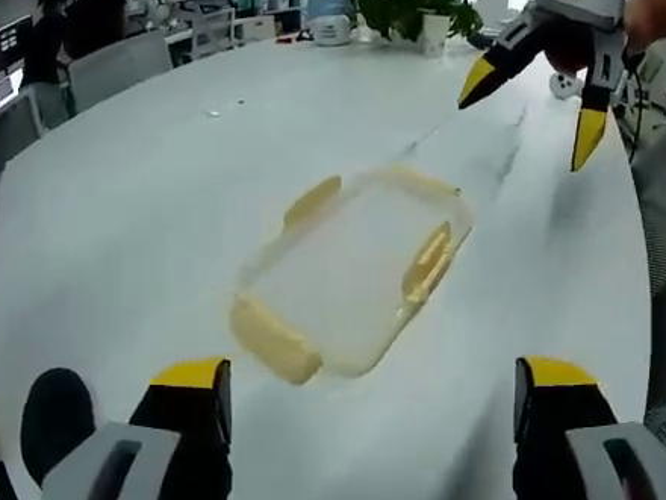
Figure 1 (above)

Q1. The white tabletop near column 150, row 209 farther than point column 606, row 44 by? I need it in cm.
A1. 14 centimeters

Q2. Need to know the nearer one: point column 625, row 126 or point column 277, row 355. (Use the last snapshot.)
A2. point column 277, row 355

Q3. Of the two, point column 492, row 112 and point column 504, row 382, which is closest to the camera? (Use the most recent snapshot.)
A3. point column 504, row 382

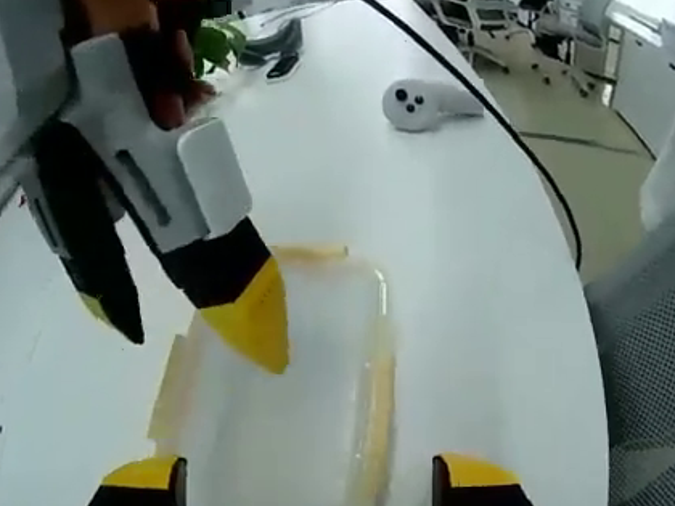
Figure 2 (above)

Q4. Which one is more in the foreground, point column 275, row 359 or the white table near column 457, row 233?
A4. point column 275, row 359

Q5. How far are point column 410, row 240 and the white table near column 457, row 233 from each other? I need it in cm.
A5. 4 centimeters

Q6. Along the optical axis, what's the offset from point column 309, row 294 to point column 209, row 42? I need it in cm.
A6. 21 centimeters

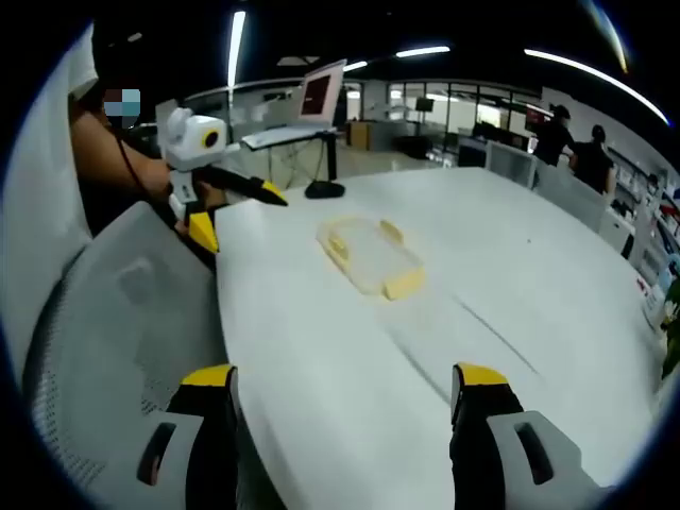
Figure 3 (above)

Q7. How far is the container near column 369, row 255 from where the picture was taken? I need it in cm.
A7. 34 centimeters

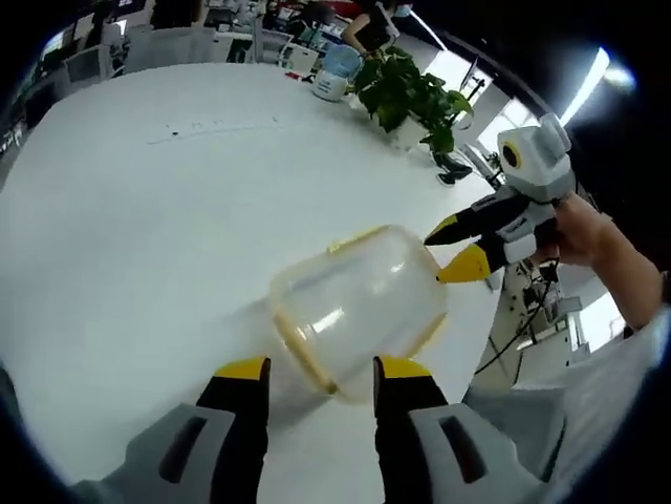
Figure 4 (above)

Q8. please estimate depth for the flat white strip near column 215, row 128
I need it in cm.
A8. 30 centimeters

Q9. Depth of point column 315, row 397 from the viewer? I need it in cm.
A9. 17 centimeters

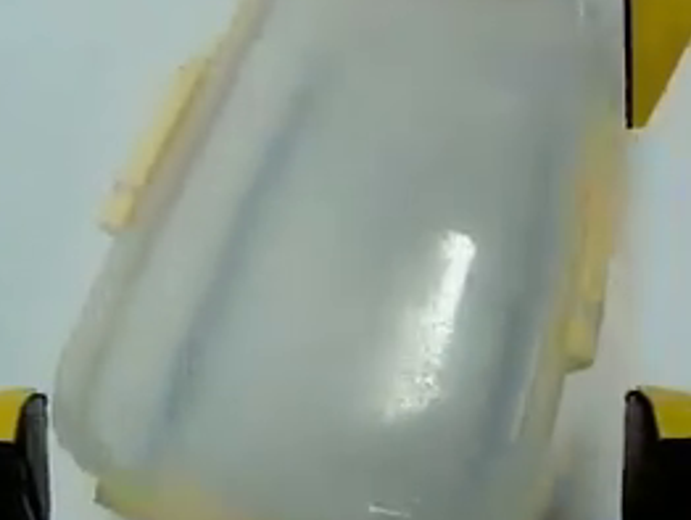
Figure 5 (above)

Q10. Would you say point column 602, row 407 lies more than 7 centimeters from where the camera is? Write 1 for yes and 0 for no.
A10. 1

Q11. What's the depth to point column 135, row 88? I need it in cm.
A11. 23 centimeters

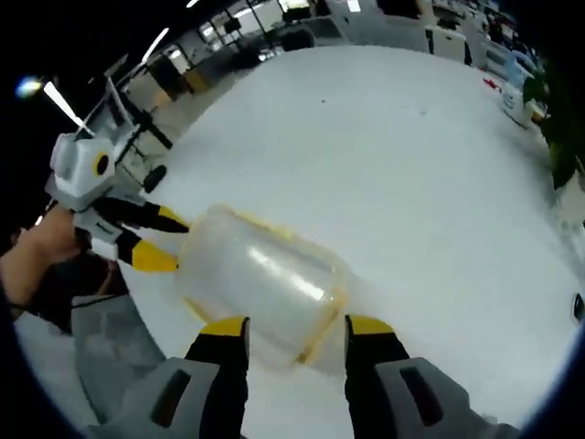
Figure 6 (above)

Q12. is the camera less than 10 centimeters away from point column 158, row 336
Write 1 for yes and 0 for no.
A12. 0

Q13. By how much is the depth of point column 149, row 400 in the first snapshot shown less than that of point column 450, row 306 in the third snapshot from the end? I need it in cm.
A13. 24 centimeters

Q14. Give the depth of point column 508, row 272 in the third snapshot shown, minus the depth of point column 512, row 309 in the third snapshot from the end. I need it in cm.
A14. -194 centimeters

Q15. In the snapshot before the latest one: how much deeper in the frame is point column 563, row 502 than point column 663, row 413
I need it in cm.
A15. 7 centimeters

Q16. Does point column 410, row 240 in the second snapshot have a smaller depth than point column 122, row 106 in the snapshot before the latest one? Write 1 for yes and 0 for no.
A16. 0

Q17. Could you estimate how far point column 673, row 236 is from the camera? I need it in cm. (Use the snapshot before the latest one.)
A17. 18 centimeters

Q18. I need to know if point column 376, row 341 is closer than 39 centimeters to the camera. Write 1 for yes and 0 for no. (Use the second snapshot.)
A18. 1

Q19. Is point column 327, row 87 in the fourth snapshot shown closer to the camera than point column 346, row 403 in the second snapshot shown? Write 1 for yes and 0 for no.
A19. 0

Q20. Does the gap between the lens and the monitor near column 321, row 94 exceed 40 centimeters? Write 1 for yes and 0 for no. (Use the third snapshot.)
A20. 1

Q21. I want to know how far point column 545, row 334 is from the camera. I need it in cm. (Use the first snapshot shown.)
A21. 16 centimeters

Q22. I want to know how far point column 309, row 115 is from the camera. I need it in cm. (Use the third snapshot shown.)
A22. 70 centimeters

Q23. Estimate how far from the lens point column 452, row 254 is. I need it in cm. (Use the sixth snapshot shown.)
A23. 17 centimeters

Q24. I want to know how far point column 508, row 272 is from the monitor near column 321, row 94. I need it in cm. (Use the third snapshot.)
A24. 75 centimeters

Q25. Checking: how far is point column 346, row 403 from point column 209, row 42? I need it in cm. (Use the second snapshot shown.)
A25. 58 centimeters

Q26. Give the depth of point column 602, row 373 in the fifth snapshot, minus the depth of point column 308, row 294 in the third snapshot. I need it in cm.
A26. -11 centimeters

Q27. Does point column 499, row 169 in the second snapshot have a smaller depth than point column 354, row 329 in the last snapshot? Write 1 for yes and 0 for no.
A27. 0

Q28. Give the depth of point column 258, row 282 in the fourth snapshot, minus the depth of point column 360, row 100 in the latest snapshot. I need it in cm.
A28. -13 centimeters

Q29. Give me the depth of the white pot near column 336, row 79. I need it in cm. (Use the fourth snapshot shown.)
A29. 55 centimeters

